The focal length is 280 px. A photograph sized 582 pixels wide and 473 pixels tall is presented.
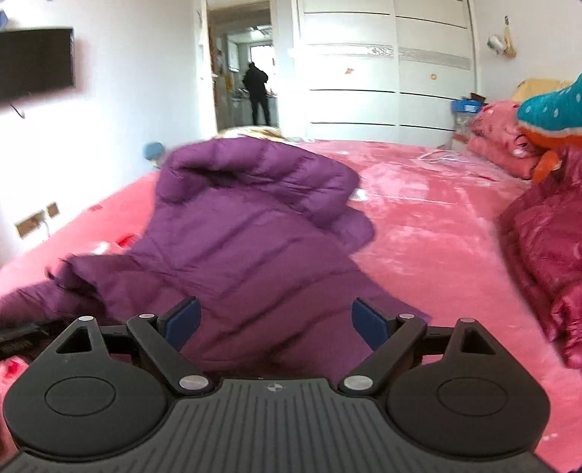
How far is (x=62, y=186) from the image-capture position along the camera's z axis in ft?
3.434

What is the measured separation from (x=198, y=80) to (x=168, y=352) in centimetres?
266.1

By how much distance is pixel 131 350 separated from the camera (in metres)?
0.077

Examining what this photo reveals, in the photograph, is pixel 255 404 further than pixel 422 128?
No

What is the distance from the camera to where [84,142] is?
3.793 feet

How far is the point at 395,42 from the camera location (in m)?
1.577

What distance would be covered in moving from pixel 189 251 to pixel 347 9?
2151 mm

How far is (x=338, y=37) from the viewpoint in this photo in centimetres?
165.6

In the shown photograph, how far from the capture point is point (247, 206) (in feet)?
0.981

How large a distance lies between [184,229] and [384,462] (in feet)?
0.965

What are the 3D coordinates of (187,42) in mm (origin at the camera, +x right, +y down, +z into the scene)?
(-898, -1688, 1891)

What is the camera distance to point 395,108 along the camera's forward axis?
1.821m

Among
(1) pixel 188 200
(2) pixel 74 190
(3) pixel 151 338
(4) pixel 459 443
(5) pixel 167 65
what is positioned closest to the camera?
(4) pixel 459 443

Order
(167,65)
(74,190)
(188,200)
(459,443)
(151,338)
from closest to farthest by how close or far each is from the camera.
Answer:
(459,443), (151,338), (188,200), (74,190), (167,65)

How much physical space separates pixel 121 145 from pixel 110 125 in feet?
0.507

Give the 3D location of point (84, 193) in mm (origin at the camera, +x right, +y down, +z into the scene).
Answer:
(-1107, -239, 1200)

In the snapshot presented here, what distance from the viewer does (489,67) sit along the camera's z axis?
4.819 feet

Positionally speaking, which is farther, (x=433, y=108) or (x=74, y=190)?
(x=433, y=108)

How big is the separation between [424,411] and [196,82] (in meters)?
2.661

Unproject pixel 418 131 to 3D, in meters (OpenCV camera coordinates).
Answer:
(0.956, -0.797, 1.866)

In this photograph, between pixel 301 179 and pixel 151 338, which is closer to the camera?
pixel 151 338

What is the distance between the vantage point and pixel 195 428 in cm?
4.1
